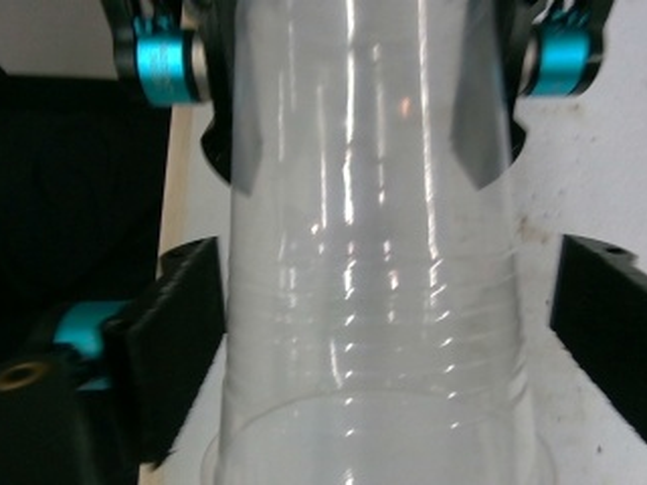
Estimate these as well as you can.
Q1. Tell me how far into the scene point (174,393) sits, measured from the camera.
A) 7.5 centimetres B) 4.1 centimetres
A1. A) 7.5 centimetres

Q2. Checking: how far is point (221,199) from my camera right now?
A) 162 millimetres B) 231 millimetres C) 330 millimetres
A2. B) 231 millimetres

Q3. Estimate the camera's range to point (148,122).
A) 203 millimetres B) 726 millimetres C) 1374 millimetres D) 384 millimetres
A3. D) 384 millimetres

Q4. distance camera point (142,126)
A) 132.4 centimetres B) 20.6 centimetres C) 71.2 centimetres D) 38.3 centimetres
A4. D) 38.3 centimetres

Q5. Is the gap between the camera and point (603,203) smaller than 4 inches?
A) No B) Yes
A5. A) No

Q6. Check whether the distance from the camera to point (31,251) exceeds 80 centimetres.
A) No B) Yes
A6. A) No

